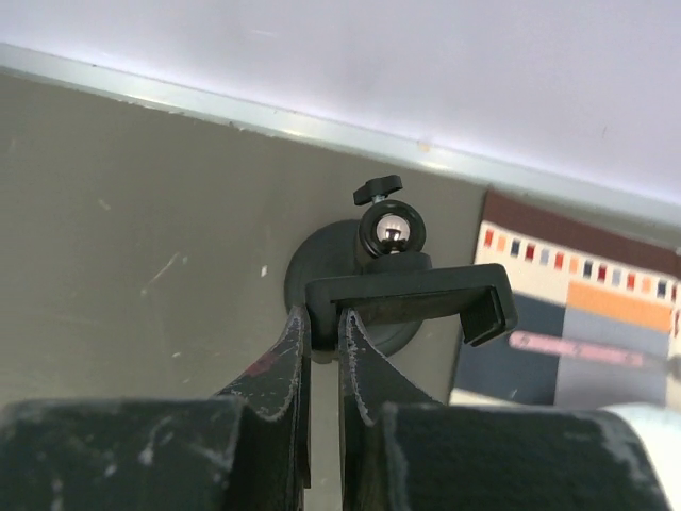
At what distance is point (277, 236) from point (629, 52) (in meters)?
0.27

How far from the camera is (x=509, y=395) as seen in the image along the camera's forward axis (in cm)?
33.5

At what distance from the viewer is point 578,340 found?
0.35 metres

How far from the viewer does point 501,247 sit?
1.192 ft

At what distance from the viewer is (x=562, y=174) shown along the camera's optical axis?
0.41 meters

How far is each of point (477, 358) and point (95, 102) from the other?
1.247 ft

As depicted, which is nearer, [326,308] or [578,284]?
[326,308]

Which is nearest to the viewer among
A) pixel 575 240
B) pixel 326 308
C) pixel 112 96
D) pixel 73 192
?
pixel 326 308

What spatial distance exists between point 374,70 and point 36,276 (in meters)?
0.30

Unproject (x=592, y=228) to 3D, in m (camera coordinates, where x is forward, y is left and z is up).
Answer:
(0.382, -0.232, 0.028)

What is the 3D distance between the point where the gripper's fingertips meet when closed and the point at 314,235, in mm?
193

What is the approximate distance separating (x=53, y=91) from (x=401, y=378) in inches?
15.51

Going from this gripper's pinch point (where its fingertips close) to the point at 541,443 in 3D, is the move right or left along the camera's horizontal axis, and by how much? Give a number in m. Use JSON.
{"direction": "right", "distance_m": 0.019}

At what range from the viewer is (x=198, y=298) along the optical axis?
321 millimetres

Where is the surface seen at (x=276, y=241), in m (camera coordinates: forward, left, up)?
(0.339, 0.052, 0.014)

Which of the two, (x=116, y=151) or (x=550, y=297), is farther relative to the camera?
(x=550, y=297)

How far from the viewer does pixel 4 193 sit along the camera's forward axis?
319 mm

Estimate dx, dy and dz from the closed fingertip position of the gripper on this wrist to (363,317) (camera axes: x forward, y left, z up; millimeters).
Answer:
(12, -13, -2)

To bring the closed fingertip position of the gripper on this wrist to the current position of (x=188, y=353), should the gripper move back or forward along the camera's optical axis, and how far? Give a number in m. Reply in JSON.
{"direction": "forward", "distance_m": 0.162}

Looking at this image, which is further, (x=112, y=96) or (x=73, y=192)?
(x=112, y=96)

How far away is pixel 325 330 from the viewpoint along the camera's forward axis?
117 millimetres

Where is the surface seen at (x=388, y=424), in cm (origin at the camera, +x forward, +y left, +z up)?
(3.3, -0.4, -1.3)

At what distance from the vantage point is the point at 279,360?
9.5 centimetres

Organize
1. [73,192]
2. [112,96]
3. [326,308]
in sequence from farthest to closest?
[112,96], [73,192], [326,308]

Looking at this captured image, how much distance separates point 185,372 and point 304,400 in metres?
0.27

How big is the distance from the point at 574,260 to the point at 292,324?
1.100 ft

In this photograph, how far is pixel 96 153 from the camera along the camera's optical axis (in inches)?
13.20
